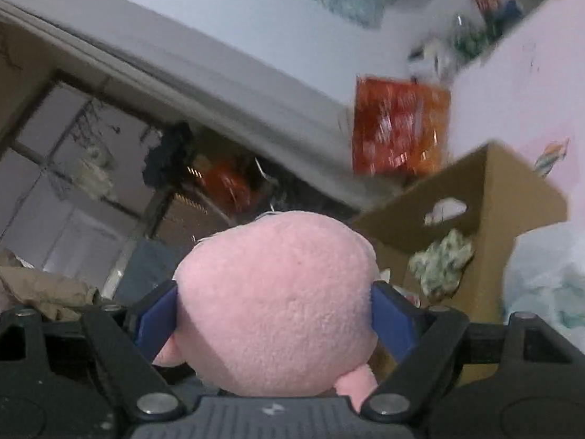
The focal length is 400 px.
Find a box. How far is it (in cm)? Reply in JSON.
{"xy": [505, 199], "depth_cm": 28.5}
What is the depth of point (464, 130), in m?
0.59
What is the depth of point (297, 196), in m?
2.35
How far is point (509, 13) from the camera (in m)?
1.32
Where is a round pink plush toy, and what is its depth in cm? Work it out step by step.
Position in the image: (274, 294)
Edge pixels: (178, 291), (370, 315)
Size in the image = √((370 - 178)² + (315 - 291)²) = 193 px
Real size ≈ 6.3 cm
Depth = focal length × real size / size in the image = 400 × 6.3 / 193 = 13.1 cm
